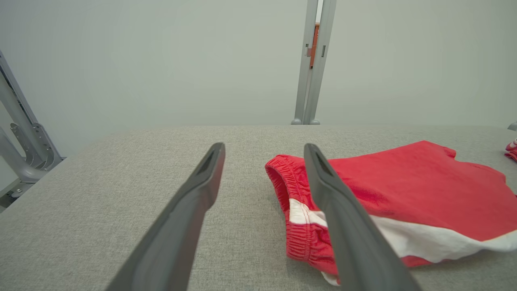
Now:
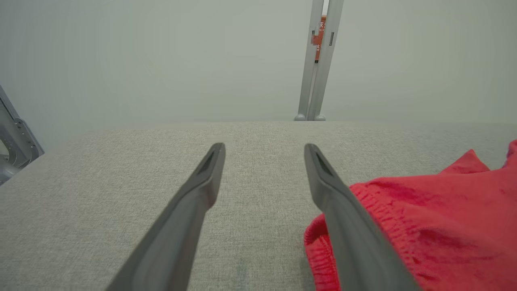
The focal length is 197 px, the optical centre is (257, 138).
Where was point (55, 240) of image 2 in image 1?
[101, 215]
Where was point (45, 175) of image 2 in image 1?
[81, 169]
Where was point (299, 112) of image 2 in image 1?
[295, 117]
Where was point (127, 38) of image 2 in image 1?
[140, 51]
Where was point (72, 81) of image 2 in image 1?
[89, 89]
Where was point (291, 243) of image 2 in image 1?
[280, 215]
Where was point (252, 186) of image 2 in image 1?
[252, 176]
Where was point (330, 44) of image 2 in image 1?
[322, 56]
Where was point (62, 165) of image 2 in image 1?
[95, 161]
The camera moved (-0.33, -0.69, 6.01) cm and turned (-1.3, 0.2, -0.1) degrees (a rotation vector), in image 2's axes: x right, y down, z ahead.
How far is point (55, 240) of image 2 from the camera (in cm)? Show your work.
Match in image 1: (101, 215)
Lens distortion: too large to triangulate
Estimated depth ~ 16.9 cm
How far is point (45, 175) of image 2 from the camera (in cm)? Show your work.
Match in image 1: (81, 169)
Lens distortion: too large to triangulate
Estimated depth ~ 24.7 cm
